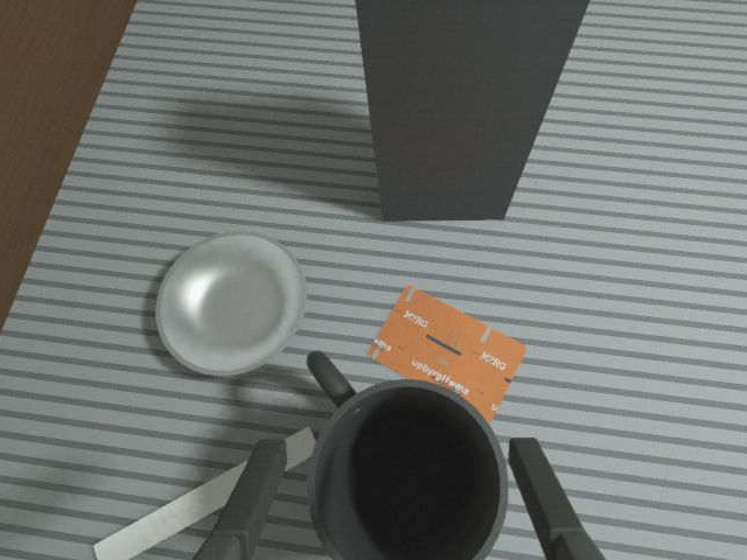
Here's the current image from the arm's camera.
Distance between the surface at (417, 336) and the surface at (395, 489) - 90 millimeters
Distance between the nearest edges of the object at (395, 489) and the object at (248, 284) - 33 millimeters
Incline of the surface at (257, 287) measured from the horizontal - 0°
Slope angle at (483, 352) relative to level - 0°
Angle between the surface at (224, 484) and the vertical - 90°
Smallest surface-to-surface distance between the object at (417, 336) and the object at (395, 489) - 8 millimeters
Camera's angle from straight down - 20°
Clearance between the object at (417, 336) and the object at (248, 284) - 46 millimeters
